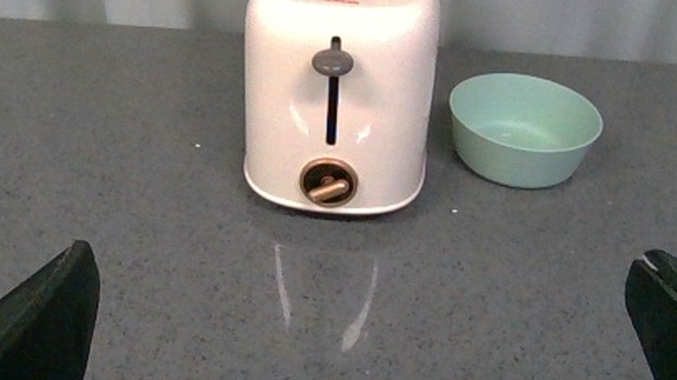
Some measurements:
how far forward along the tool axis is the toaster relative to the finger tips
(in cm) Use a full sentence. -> The along-axis distance from the fingertips to the toaster works out to 28.3cm.
